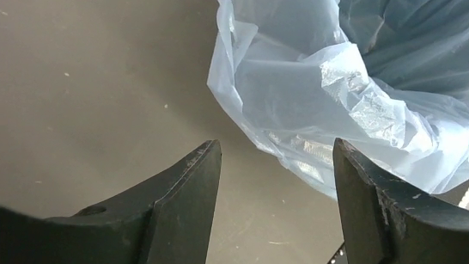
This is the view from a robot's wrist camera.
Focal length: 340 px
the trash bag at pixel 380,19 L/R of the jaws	right
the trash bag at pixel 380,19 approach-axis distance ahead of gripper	23.7 centimeters
